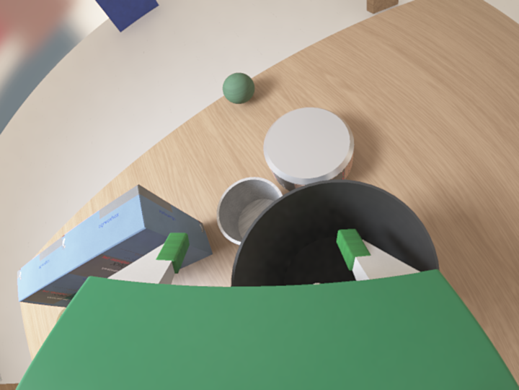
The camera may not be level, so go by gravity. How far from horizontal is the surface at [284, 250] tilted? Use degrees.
88
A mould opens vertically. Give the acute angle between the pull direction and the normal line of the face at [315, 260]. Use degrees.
0
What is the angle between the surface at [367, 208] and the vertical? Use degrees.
1
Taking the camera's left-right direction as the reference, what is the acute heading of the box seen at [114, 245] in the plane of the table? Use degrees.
23
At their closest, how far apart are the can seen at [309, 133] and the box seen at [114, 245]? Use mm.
88
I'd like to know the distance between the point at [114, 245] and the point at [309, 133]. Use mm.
187
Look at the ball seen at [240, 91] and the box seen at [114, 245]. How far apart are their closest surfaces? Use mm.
146
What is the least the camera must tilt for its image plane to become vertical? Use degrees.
63
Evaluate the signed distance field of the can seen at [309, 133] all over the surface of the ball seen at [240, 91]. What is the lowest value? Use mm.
64
